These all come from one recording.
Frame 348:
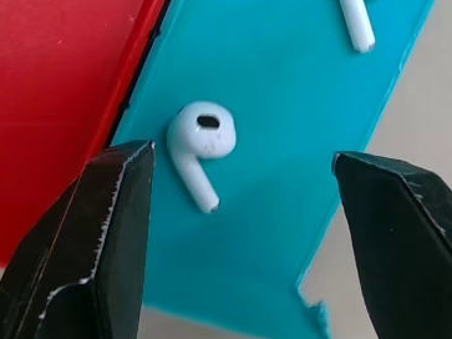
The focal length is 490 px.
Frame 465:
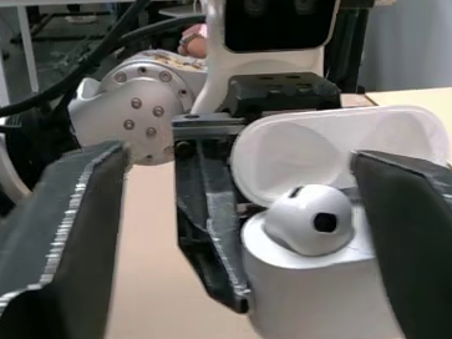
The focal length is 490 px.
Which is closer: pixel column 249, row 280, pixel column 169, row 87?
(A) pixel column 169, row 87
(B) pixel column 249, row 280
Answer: B
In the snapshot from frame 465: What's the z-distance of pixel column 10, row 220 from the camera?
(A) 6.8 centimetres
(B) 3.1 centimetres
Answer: A
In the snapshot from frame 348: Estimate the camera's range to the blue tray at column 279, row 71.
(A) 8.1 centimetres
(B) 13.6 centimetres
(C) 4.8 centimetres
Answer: B
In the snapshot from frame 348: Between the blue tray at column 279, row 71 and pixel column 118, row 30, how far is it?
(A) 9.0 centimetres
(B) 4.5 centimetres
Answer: B
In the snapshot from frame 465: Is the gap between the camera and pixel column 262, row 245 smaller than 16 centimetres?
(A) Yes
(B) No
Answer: A
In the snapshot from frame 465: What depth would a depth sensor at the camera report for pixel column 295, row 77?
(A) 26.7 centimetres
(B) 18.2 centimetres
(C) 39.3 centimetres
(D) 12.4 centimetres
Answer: B
